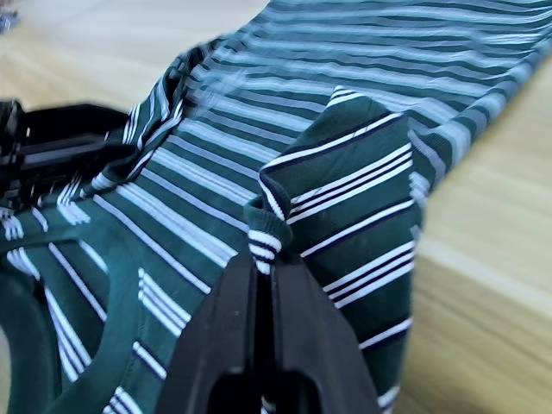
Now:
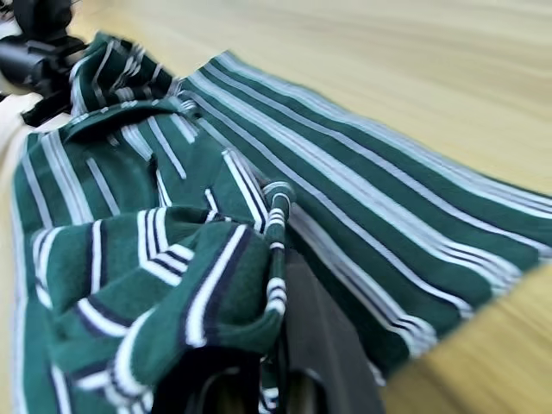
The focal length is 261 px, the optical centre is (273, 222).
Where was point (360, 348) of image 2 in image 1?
on the gripper
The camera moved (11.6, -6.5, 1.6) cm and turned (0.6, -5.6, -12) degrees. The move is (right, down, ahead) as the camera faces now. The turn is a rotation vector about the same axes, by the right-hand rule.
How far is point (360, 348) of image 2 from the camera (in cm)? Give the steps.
Match in image 1: it moves with the camera, so can't triangulate
Estimated depth ≈ 6.0 cm
